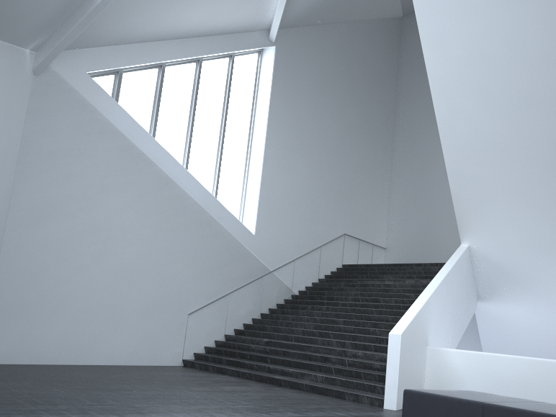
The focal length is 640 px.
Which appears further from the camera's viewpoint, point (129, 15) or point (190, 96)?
point (190, 96)

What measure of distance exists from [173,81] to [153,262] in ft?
15.9

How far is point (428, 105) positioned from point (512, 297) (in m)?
10.9

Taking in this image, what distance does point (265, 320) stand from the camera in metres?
17.8

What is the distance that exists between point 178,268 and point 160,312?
1188mm

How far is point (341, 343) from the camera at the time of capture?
47.1ft

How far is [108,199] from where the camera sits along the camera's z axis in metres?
14.2

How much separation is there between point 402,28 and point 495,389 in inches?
765

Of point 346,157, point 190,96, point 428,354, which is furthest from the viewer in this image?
point 346,157

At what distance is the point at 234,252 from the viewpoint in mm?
17730

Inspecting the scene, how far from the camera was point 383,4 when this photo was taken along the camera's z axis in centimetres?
2385

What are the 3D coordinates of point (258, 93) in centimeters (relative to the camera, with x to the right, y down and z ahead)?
(-58, -350, 1953)

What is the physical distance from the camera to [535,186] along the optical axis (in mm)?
13043

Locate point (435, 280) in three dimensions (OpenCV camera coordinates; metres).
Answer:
(3.39, 1.55, 13.63)

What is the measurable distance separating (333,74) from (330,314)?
932 centimetres

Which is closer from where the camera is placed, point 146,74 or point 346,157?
point 146,74

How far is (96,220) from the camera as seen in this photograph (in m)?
14.0

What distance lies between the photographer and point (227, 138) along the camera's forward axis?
60.9 ft

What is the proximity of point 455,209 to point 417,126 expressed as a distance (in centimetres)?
1040

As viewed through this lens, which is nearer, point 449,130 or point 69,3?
point 69,3

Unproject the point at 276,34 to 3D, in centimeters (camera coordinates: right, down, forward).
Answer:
(-5, -512, 1885)

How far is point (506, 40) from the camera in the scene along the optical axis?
11.2 m

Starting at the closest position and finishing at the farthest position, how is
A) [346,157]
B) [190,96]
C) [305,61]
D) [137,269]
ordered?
1. [137,269]
2. [190,96]
3. [305,61]
4. [346,157]
